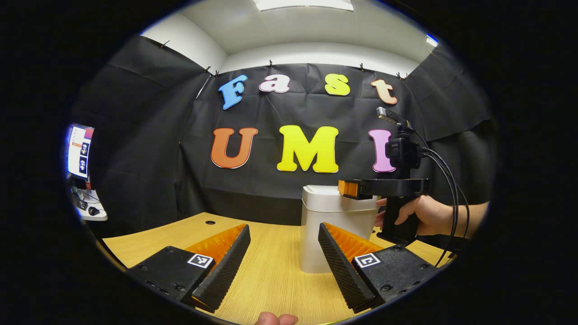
pixel [199, 225] depth value (meters): 0.523
distance camera to pixel [311, 161] (meters): 0.753
camera-to-pixel [239, 148] distance (meters): 0.794
farther object (pixel [183, 215] | pixel [374, 230]): pixel [183, 215]
pixel [287, 141] depth value (meters): 0.781
